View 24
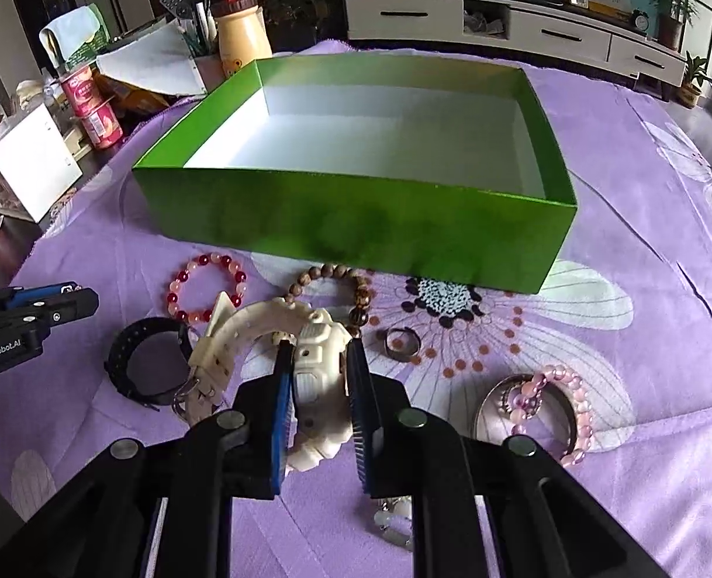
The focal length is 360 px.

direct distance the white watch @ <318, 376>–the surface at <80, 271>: 27.6 cm
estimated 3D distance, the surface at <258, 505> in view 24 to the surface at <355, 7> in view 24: 195.5 cm
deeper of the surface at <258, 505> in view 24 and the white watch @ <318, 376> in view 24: the surface at <258, 505> in view 24
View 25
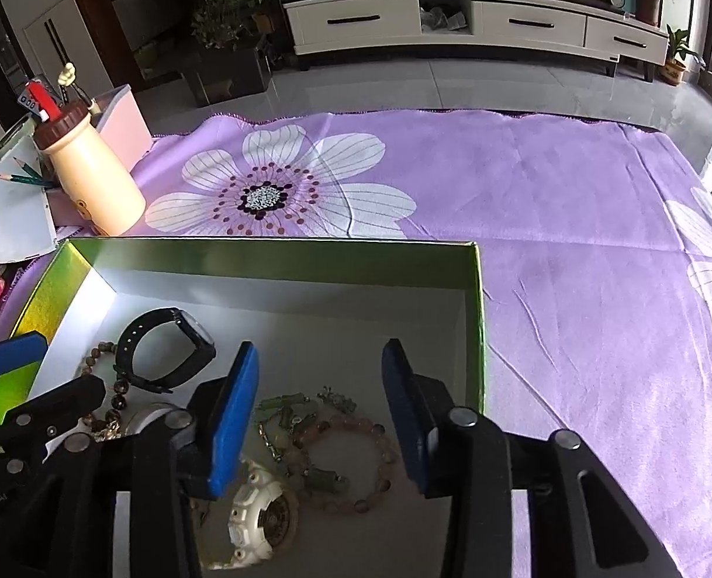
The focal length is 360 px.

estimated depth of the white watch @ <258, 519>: 12.7 cm
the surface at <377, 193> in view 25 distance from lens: 29.2 cm
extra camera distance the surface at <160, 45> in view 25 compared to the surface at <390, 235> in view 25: 201.6 cm
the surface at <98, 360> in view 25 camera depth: 22.1 cm
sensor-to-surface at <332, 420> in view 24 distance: 10.3 cm
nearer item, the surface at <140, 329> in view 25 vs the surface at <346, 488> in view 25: the surface at <346, 488> in view 25
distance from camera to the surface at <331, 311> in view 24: 21.5 cm
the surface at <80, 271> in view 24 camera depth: 24.9 cm
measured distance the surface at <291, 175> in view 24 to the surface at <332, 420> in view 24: 12.7 cm
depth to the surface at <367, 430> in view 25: 18.2 cm
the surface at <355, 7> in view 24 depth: 139.8 cm
